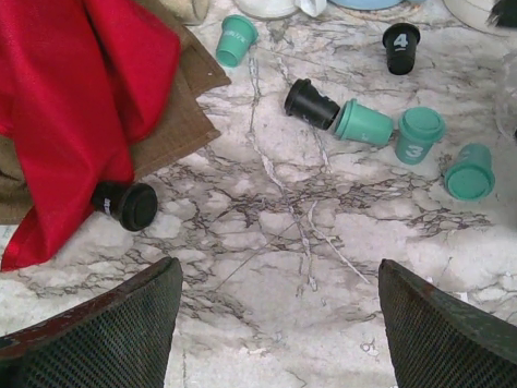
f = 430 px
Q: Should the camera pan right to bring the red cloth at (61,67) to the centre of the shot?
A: no
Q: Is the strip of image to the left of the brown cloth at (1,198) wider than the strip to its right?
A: no
